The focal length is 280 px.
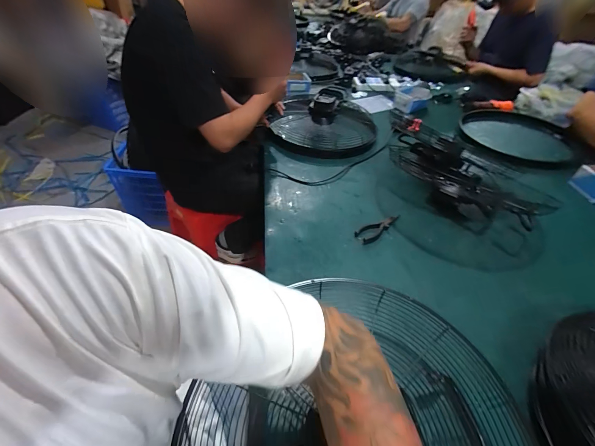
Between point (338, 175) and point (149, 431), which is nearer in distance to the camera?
point (149, 431)

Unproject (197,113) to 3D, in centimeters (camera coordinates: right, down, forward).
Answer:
(-28.2, -31.0, 78.2)

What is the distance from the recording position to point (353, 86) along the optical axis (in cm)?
141.5

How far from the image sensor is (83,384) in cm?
17.4

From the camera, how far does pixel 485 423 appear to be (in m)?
0.390

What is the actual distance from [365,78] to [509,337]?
133.5 cm

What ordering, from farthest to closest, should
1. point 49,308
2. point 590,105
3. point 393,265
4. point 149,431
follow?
1. point 590,105
2. point 393,265
3. point 149,431
4. point 49,308

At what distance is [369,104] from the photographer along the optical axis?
136.1 centimetres

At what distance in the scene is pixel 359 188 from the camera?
2.813ft

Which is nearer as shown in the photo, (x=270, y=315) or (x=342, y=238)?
(x=270, y=315)

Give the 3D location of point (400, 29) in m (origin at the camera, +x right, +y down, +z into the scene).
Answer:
(0.790, -1.493, 2.134)

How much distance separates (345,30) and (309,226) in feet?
6.350

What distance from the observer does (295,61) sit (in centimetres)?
151.8

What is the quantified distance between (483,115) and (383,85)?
0.489 metres

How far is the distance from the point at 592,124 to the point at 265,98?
1.196 meters

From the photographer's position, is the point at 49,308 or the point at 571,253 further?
the point at 571,253

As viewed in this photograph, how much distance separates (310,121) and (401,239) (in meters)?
0.598

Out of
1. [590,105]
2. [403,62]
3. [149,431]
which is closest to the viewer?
[149,431]

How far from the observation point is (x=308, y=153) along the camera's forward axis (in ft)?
3.151

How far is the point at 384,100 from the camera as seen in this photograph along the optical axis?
4.478ft

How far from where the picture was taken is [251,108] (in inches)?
34.91

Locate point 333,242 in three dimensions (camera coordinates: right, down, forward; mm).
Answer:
(91, 48, 693)

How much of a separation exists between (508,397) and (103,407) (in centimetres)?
49.3
